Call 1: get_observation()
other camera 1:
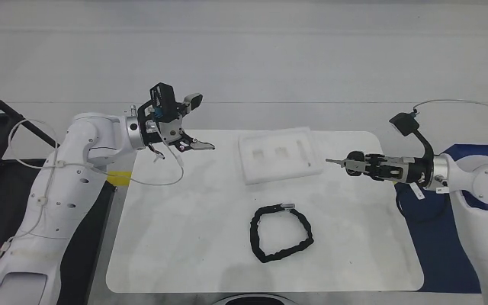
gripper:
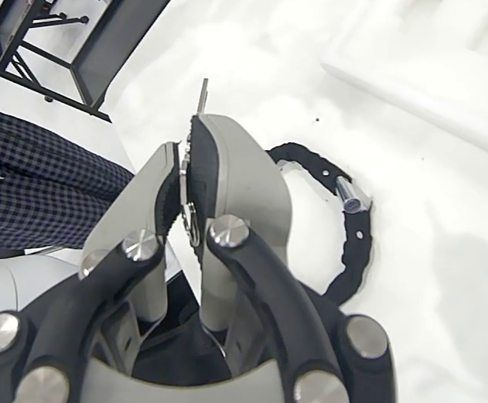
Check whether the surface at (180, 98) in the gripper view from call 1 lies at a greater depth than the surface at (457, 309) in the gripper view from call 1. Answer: yes
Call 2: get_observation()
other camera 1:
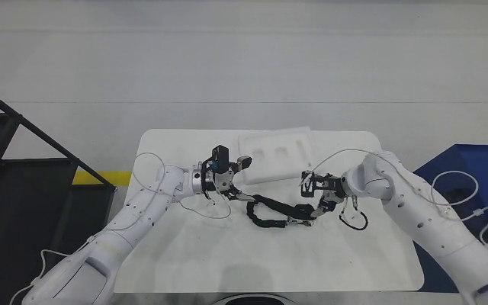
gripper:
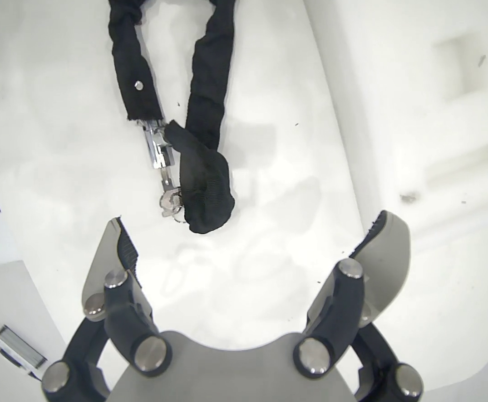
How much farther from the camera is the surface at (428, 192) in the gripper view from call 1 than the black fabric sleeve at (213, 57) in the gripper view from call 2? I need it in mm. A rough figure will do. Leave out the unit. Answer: 228
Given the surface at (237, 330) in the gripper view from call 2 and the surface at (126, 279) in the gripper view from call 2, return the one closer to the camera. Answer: surface at (126, 279) in the gripper view from call 2
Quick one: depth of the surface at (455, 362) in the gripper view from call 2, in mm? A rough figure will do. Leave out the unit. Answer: 284
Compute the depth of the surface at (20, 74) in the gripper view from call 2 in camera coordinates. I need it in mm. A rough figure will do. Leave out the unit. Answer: 191
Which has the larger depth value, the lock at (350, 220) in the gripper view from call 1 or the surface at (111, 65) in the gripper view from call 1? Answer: surface at (111, 65) in the gripper view from call 1
